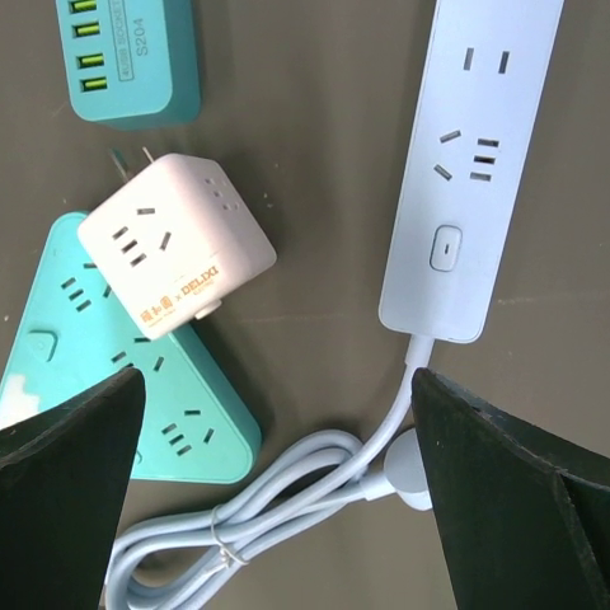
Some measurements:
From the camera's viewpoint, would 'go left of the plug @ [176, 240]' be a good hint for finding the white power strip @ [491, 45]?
No

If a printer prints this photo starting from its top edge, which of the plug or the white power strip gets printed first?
The white power strip

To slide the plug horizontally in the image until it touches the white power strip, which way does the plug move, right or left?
Right

